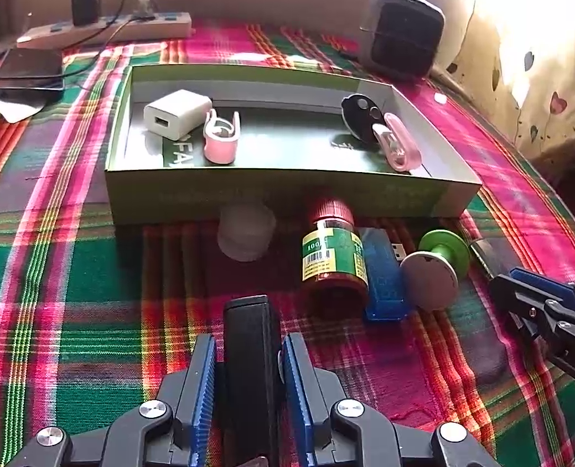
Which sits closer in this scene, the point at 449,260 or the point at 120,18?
the point at 449,260

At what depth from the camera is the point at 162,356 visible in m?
0.124

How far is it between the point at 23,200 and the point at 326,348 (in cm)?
18.9

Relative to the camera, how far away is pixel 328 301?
143 millimetres

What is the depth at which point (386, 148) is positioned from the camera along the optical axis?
260mm

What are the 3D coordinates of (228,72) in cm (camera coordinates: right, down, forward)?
(-4.5, -13.3, 25.4)

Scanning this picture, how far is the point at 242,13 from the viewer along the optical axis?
0.520 meters

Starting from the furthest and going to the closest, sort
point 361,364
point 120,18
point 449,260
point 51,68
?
1. point 120,18
2. point 51,68
3. point 449,260
4. point 361,364

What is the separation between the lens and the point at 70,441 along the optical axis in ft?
0.181

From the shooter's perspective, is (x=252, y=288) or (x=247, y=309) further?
(x=252, y=288)

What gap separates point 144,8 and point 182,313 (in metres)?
0.460

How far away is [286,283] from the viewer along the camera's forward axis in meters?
0.163

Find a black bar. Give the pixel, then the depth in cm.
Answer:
(248,377), 10.1 cm

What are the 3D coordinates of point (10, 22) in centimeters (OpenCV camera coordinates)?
(-49.9, -41.9, 38.8)

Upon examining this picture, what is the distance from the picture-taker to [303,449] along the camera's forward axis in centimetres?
6.7

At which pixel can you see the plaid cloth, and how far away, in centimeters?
[26, 300], 12.1 centimeters

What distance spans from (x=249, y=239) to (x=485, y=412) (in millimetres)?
151

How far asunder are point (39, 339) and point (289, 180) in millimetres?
139

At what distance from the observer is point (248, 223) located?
0.523 ft
